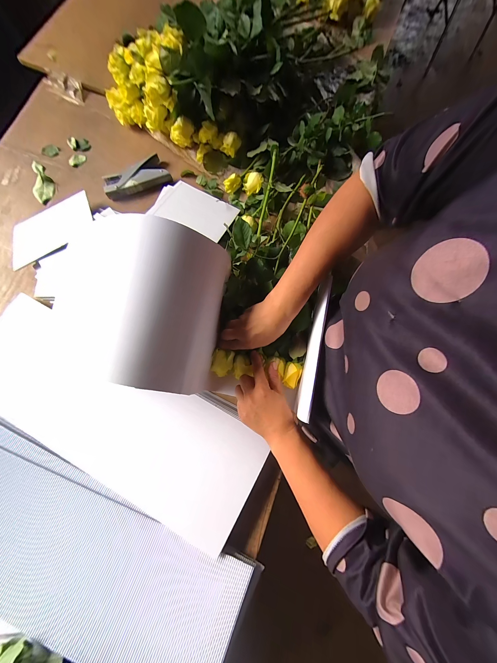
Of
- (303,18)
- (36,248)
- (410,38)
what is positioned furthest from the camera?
(410,38)

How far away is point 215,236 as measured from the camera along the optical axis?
563 millimetres

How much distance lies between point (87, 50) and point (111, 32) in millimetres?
98

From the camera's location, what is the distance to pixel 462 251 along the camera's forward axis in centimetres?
16.0

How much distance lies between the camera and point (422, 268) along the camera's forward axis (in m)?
0.178

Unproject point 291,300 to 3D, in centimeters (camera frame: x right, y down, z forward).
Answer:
(6.0, -4.3, 31.6)

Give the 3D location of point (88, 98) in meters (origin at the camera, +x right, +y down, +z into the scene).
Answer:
(-0.436, -0.637, 0.624)

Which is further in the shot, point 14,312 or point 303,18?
point 303,18

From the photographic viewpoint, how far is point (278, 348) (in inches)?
15.67

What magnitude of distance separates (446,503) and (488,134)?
0.849 feet

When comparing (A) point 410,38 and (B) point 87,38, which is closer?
(B) point 87,38

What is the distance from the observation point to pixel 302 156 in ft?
1.735

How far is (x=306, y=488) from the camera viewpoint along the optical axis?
289 millimetres

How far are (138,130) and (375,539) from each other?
3.031 feet

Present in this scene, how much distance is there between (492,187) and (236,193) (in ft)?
1.625

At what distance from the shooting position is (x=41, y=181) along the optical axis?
0.550m

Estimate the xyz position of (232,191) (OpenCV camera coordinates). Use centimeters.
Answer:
(-3.7, -32.8, 53.7)

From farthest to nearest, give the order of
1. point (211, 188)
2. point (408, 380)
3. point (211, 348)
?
point (211, 188) → point (211, 348) → point (408, 380)

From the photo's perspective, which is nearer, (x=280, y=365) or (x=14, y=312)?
(x=280, y=365)

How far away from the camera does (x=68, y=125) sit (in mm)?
596

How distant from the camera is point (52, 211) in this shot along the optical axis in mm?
503

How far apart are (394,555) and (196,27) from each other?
3.110ft

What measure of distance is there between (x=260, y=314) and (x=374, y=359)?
173 millimetres
